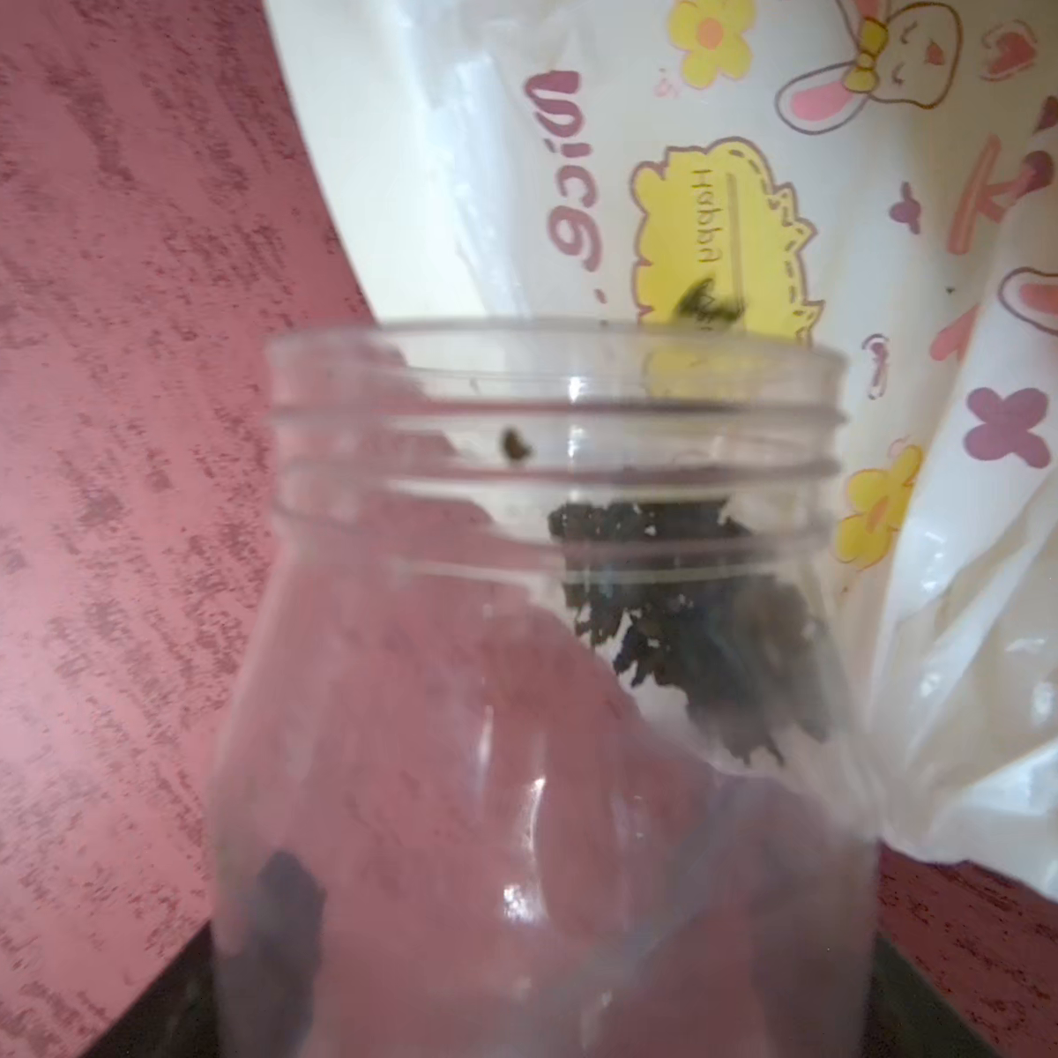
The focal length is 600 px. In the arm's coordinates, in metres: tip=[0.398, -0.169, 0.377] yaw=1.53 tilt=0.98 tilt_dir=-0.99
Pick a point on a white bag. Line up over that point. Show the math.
White bag: pixel (853, 200)
Going straight down, the gripper lands at: (962, 428)
Error right in the image ≈ -0.079 m
Error up in the image ≈ -0.009 m, after correcting for the viewing angle (in raw pixels, the point is above the landing spot)
Image right, in the arm's axes = (cos(yaw), sin(yaw)) = (cos(1.53), sin(1.53)) = (0.041, 0.999)
Image up, in the arm's axes = (-sin(yaw), cos(yaw)) = (-0.999, 0.041)
Move = error right × image right + error up × image up = -0.079 × (0.041, 0.999) + (-0.009) × (-0.999, 0.041) = (0.006, -0.079) m
Goal = tip + move = (0.398, -0.169) + (0.006, -0.079) = (0.404, -0.248) m
Length of the move = √(0.006² + (-0.079)²) = 0.079 m
Lined up before moving (within 0.02 m)? 0.079 ≥ 0.02, so no
